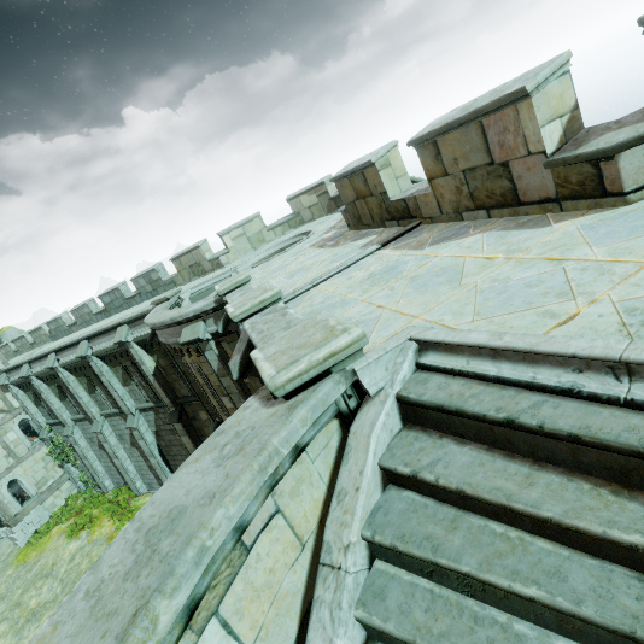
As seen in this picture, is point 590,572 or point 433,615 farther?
point 433,615

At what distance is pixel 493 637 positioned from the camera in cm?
226

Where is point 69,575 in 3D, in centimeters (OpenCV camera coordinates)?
(-1278, 1277, 1909)

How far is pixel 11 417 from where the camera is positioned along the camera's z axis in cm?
2458

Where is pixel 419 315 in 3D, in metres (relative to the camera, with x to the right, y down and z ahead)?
(0.94, -0.07, 3.87)

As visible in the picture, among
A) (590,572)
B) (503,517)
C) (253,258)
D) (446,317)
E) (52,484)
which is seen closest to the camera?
(590,572)

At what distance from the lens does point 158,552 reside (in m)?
2.25

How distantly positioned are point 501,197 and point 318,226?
33.7 feet

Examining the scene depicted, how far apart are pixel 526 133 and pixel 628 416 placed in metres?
3.59

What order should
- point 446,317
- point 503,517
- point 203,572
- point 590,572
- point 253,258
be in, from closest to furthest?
point 590,572
point 203,572
point 503,517
point 446,317
point 253,258

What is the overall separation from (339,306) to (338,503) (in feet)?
8.89

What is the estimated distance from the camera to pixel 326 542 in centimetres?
292

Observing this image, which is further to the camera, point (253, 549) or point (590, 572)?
point (253, 549)

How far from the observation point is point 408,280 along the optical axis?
16.1 ft

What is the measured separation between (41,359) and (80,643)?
24749mm

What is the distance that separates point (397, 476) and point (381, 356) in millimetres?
939

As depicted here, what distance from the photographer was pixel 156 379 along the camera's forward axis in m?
17.3

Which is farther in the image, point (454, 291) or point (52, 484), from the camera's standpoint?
point (52, 484)

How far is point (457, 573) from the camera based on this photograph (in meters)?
2.44

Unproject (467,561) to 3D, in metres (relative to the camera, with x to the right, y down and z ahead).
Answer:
(0.85, 1.41, 2.39)

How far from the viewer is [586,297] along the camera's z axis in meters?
2.91

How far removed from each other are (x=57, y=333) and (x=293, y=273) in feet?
83.7

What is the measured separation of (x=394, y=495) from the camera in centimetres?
300
